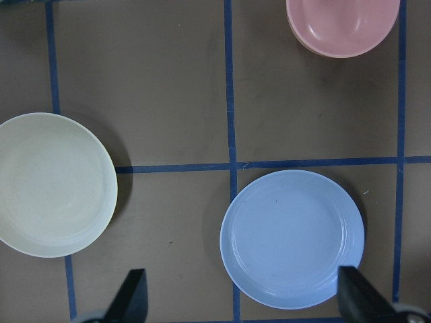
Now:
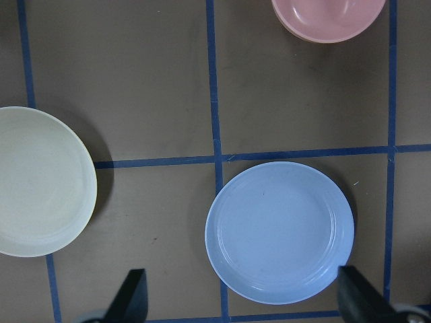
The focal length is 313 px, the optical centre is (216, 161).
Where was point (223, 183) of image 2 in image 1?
[238, 190]
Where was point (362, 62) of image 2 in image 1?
[373, 76]
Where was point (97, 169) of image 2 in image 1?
[118, 174]
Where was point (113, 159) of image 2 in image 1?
[132, 164]
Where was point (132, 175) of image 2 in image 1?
[150, 181]
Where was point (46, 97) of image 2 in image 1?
[70, 105]
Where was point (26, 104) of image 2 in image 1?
[51, 110]
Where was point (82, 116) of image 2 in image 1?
[104, 122]
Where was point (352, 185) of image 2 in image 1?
[362, 194]
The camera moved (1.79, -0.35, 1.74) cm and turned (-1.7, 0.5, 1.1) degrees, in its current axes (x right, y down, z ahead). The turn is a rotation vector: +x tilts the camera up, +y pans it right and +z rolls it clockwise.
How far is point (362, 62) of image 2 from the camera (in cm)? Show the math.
Same point in image 1: (373, 76)
Lens distortion: small
Corrected for the turn = (373, 76) rotated by (1.7, -0.5, -1.1) degrees = (369, 63)
Parallax in x = 369 - 362 = 7 px, too small to triangulate
Estimated depth ≈ 41.6 cm
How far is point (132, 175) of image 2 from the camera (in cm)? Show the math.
Same point in image 1: (150, 181)
Lens distortion: small
Corrected for the turn = (150, 181) rotated by (1.7, -0.5, -1.1) degrees = (148, 173)
Parallax in x = 148 - 132 = 16 px
Pixels from centre = 148 - 216 = -68 px
Depth = (focal length × move right - pixels from centre × move ahead) / parallax = (313 × 1.79 - (-68) × 1.74) / 16 = (560.27 - (-118.32)) / 16 = 678.59 / 16 = 42.4 cm
